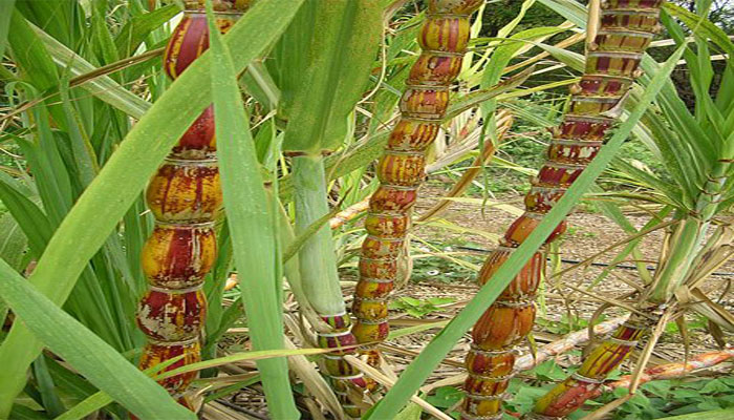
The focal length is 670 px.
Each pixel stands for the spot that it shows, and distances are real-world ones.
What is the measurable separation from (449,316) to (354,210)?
259mm

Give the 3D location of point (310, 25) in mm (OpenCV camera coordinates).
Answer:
(-34, -113, 407)

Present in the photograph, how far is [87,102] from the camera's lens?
0.50 m

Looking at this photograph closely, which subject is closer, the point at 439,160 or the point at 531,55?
the point at 439,160

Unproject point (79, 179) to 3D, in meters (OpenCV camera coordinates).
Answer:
(-0.20, -0.02, 0.46)

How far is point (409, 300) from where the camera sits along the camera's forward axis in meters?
1.09

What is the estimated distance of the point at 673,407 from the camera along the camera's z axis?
0.71 metres

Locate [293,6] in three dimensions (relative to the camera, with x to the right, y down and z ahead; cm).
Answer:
(-3, -8, 26)

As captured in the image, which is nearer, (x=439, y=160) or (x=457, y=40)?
(x=457, y=40)

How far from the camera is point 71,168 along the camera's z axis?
46 centimetres

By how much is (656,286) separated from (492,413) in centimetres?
21

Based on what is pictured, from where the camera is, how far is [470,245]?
1.78m

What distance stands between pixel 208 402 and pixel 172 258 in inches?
13.0

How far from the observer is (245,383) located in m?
0.55

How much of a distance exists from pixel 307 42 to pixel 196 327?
0.19 meters

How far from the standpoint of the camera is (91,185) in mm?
260

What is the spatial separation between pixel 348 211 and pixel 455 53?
1.41ft

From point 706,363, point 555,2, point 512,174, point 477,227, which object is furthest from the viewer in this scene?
point 512,174

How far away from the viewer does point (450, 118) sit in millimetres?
484

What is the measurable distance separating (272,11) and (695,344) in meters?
0.98

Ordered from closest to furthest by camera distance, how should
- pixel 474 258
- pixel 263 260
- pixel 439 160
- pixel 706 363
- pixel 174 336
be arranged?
pixel 263 260
pixel 174 336
pixel 706 363
pixel 439 160
pixel 474 258

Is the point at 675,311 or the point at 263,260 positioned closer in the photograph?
the point at 263,260

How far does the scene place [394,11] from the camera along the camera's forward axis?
0.50m
